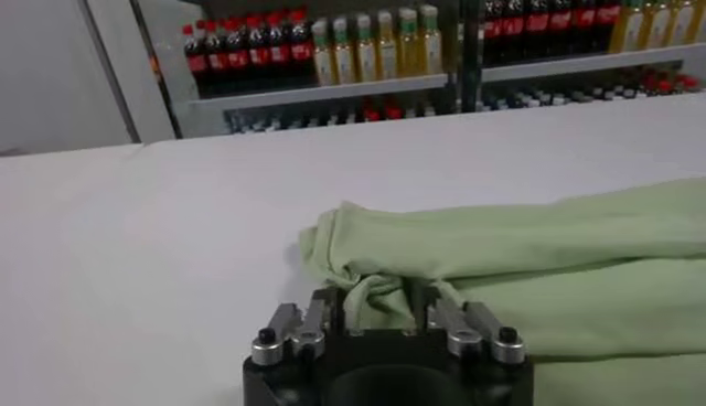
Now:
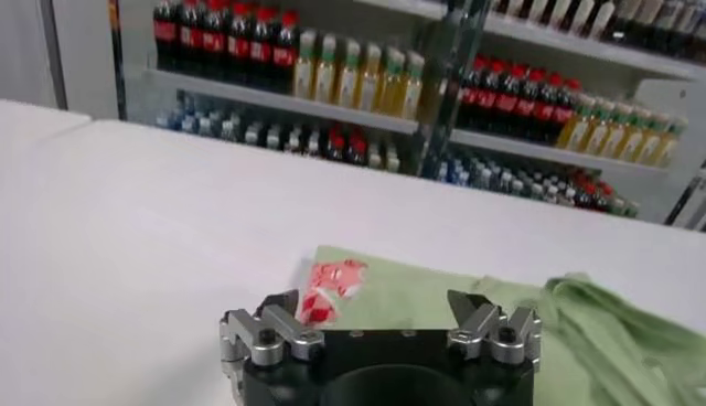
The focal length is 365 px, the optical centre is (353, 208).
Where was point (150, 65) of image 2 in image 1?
[193, 97]
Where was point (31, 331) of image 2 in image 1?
[117, 292]
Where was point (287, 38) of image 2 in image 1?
[300, 33]
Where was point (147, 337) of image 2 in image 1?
[194, 283]
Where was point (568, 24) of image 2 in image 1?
out of view
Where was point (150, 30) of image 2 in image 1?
[186, 66]
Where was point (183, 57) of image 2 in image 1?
[217, 81]
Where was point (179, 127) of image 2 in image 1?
hidden
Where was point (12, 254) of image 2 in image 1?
[100, 248]
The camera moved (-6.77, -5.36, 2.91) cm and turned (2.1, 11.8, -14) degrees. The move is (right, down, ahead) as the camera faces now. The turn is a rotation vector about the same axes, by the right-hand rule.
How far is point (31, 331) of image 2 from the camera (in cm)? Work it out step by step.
Same point in image 1: (117, 292)
Lens distortion: small
With the camera's turn undone = (117, 292) rotated by (-2.1, -11.8, 14) degrees = (-29, 241)
Disparity in y = 241 − 331 = -90 px
Pixels from centre = 241 − 208 = 33 px
Depth = (focal length × move down − pixels from centre × move ahead) / disparity = (365 × (-5.36) − 33 × 2.91) / (-90) = (-1956.4 − 96.03) / (-90) = -2052.43 / (-90) = 22.8 cm
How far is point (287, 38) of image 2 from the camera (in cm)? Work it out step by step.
Same point in image 1: (300, 33)
Lens distortion: small
With the camera's turn undone = (300, 33) rotated by (-2.1, -11.8, 14) degrees = (267, 26)
Disparity in x = 267 − 287 = -20 px
Pixels from centre = 267 − 353 = -86 px
Depth = (focal length × move right − pixels from centre × move ahead) / disparity = (365 × (-6.77) − (-86) × 2.91) / (-20) = (-2471.05 − (-250.26)) / (-20) = -2220.79 / (-20) = 111.0 cm
